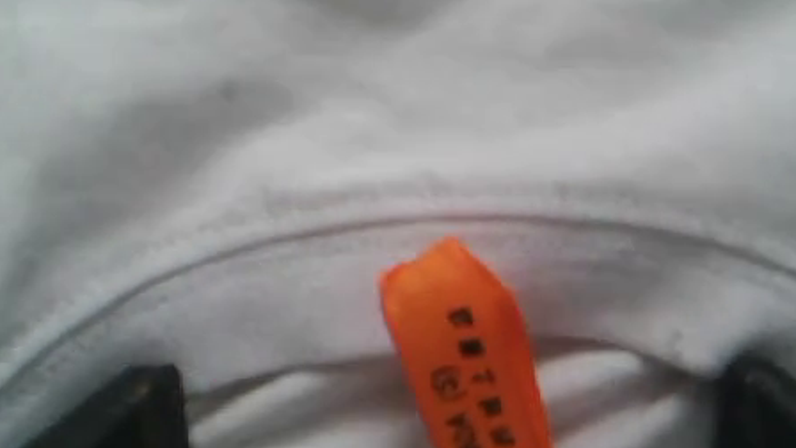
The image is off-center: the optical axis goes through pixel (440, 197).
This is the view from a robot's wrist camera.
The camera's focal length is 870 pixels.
(1) Taking the point where the gripper's fingers meet when closed as the origin, give the x, y, z location of the orange tag in inches along the camera axes, x right, y down, z forward.
Solution: 0.0, -0.7, -0.7
